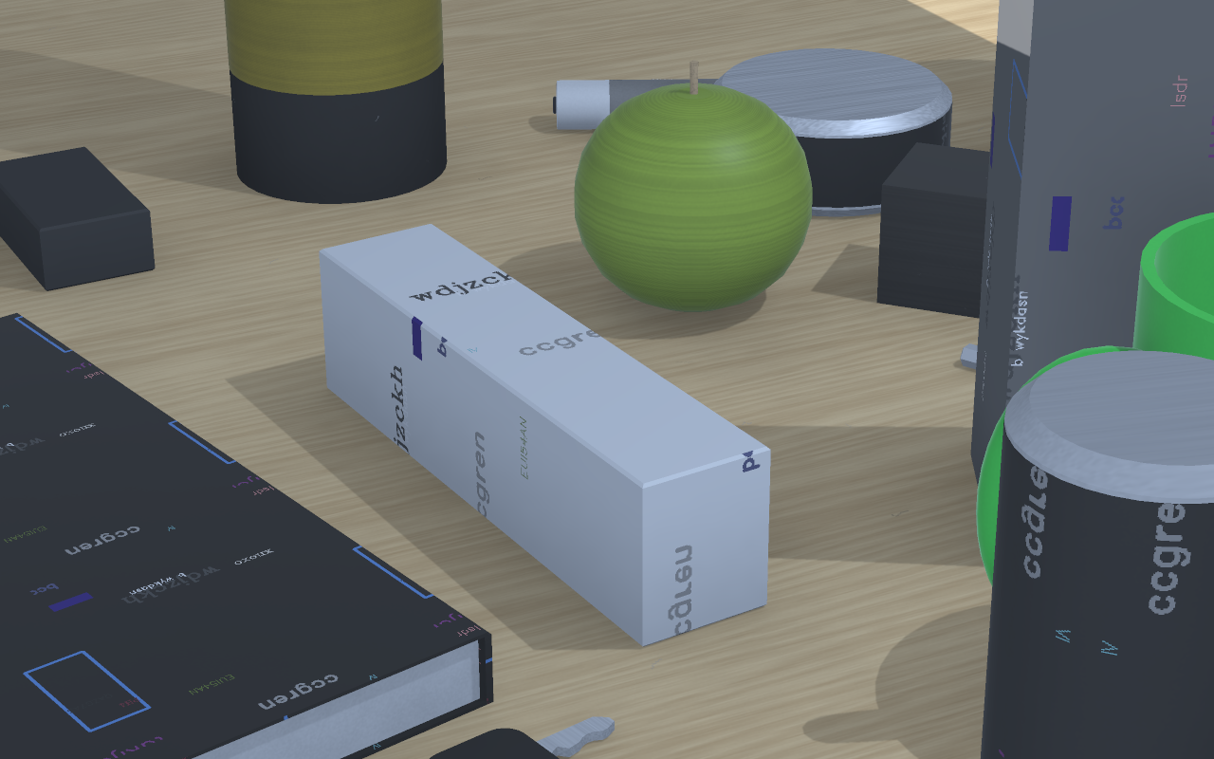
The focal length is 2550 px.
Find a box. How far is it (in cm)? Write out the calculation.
Pixel: (550, 432)
Endpoints: (476, 508), (611, 344)
Size in pixels = sqrt((611 - 476)**2 + (508 - 344)**2) = 212 px
Physical size ~ 5.8 cm
Depth = focal length * physical size / size in pixels = 2550 * 5.8 / 212 = 69.8 cm
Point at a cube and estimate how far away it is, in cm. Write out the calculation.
Pixel: (934, 231)
Endpoints: (927, 309), (937, 145)
Size in pixels = sqrt((937 - 927)**2 + (309 - 145)**2) = 164 px
Physical size ~ 5.5 cm
Depth = focal length * physical size / size in pixels = 2550 * 5.5 / 164 = 85.5 cm
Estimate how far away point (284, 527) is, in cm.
64.0
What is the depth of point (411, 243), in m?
0.74
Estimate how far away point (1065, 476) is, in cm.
42.7
